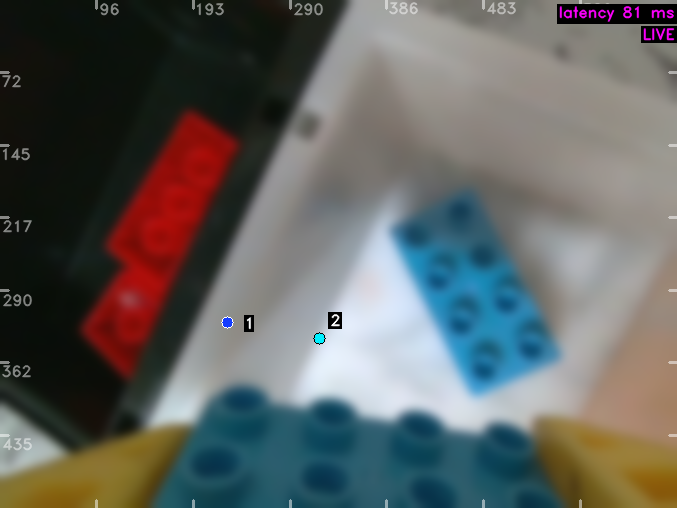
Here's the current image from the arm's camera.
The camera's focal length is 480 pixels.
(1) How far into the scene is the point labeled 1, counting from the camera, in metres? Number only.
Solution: 0.117
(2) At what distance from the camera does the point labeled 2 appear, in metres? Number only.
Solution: 0.188
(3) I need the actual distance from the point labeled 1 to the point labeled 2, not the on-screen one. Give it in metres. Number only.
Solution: 0.075
